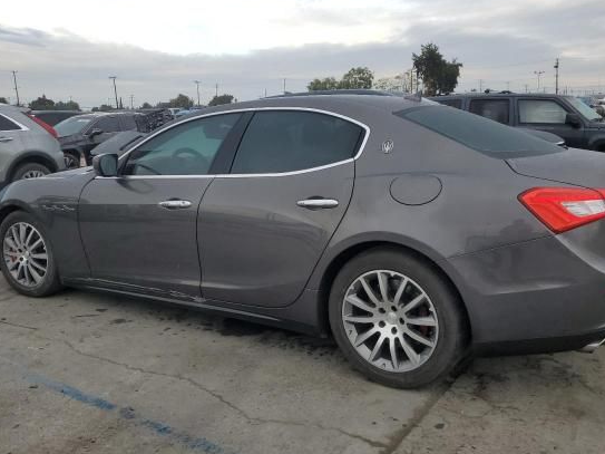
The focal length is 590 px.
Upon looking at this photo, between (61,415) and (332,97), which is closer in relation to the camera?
(61,415)

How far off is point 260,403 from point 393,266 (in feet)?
3.21

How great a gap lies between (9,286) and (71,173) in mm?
1266

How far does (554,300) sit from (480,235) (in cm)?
44

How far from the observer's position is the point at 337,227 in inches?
123

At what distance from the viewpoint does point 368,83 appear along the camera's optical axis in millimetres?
59800

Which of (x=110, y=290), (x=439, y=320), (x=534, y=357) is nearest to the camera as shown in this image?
(x=439, y=320)

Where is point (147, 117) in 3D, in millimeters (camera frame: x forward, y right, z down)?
(16492, -4283, -3023)

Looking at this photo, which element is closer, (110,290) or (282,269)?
(282,269)

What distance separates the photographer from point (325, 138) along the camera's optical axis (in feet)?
11.1

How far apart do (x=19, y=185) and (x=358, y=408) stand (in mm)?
3383

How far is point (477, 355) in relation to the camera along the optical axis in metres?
2.93

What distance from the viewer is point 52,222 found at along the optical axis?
178 inches

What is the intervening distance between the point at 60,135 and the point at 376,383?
43.1 ft

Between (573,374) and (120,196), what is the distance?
3036 mm

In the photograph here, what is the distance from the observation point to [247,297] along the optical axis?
3557mm

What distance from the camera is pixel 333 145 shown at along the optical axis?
334 centimetres

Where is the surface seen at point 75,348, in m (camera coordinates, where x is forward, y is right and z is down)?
(3.80, -1.44, 0.77)

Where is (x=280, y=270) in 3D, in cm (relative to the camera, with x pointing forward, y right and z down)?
(338, -13, 25)

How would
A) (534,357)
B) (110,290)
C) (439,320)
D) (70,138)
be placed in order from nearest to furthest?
(439,320), (534,357), (110,290), (70,138)

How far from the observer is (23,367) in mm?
3529

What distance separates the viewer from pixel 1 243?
491 cm
